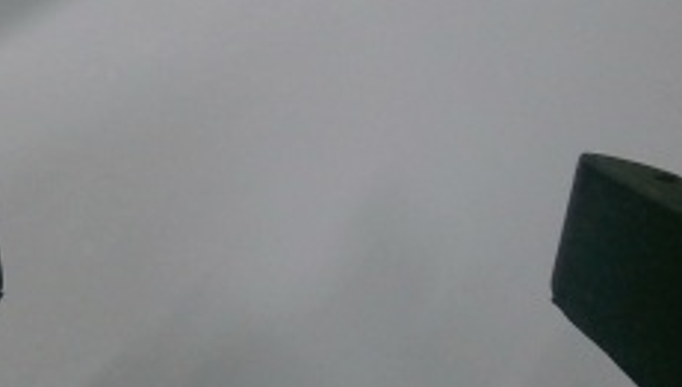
How far back from the lens is the surface at (438, 48)? Round it. Use a full sentence.
Answer:
In this image, the depth of the surface at (438, 48) is roughly 8 in.
Along the viewing direction, how far away is the surface at (13, 110)? Round it. Use a full sentence.
Answer:
The surface at (13, 110) appears at a camera distance of 6 in.
Estimate the distance between the camera and the surface at (568, 36). Round it. Use a full sentence.
Answer:
In this image, the depth of the surface at (568, 36) is roughly 8 in.
What depth does the camera see the surface at (450, 122) at? Round it. Use a full sentence.
Answer:
The camera sees the surface at (450, 122) at a depth of 7 in.
What is the distance between the camera and the surface at (95, 187)? Round it. Use a full sentence.
Answer:
In this image, the depth of the surface at (95, 187) is roughly 6 in.
How far is the surface at (326, 258) from me, looking through this camera? Round it. Use a full sentence.
Answer:
The distance from the camera to the surface at (326, 258) is 6 in.
